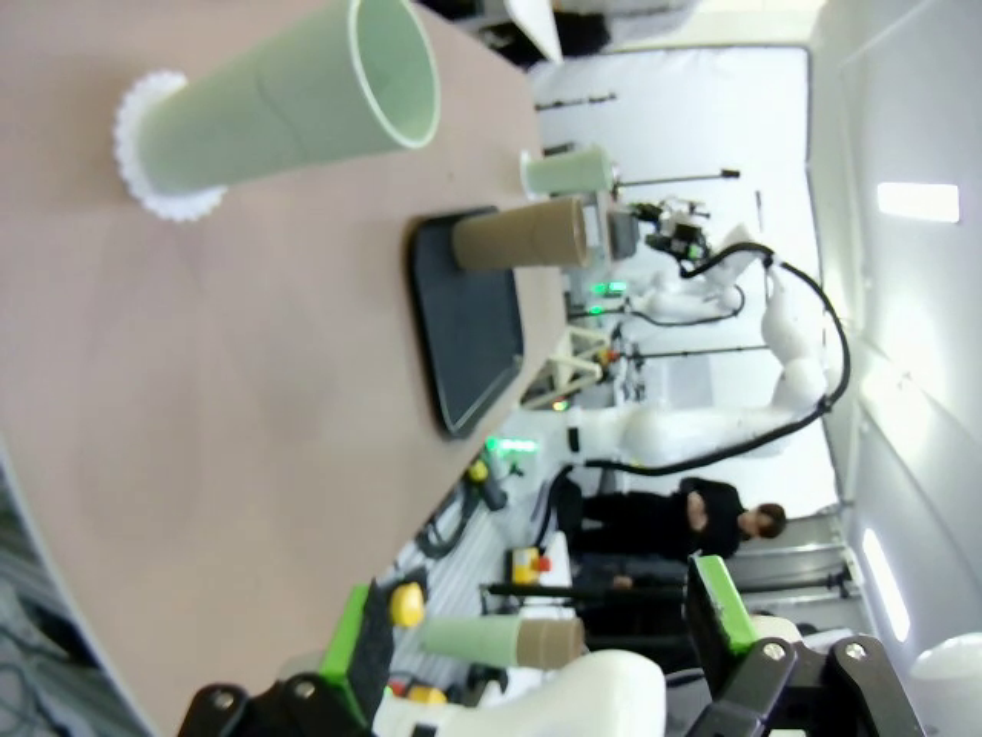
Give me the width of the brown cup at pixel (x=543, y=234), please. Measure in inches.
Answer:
2.4 inches
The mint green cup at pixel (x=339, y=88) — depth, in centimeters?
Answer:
20.1 centimeters
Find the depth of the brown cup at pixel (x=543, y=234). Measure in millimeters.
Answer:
556 millimeters
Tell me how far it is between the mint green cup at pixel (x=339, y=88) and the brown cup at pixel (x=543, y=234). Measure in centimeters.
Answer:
37.7 centimeters
